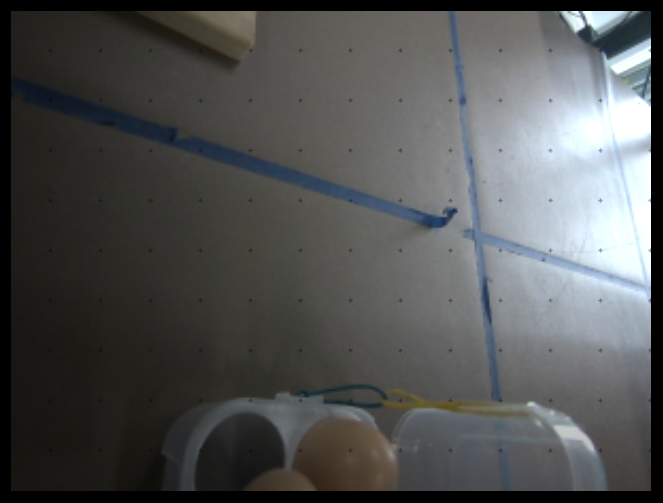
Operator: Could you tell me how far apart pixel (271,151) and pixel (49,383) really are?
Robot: About 168 mm
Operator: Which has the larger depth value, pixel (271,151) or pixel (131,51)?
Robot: Pixel (271,151)
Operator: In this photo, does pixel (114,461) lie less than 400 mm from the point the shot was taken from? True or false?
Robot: True
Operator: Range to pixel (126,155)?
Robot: About 224 mm
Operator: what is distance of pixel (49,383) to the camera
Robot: About 182 mm
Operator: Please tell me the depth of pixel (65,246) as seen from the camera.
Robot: About 197 mm
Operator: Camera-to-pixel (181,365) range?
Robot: About 216 mm
